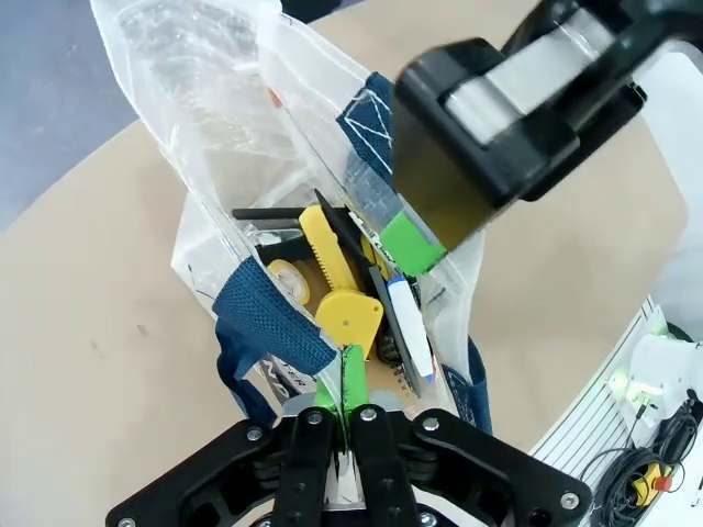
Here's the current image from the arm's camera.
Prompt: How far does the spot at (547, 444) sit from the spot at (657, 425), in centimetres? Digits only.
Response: 35.0

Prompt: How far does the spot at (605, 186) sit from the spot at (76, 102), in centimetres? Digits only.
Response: 162.8

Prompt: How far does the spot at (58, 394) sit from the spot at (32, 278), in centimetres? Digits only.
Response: 12.7

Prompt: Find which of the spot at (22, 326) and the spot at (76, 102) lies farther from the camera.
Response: spot at (76, 102)

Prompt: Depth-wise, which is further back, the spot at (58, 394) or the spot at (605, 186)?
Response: spot at (605, 186)

